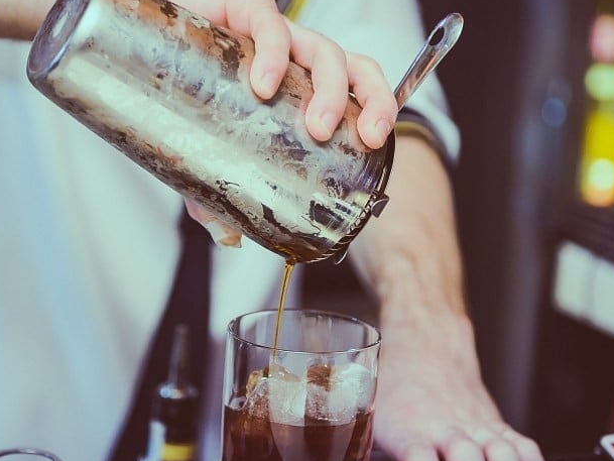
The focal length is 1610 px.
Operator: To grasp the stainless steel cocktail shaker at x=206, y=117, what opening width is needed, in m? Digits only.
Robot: 0.075
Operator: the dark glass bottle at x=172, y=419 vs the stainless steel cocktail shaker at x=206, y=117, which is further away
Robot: dark glass bottle
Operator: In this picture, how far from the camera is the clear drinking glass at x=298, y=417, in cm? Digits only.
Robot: 76.6
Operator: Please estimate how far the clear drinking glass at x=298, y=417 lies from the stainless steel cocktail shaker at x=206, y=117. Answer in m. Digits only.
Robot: 0.151
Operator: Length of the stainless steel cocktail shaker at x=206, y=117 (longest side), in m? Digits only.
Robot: 0.171
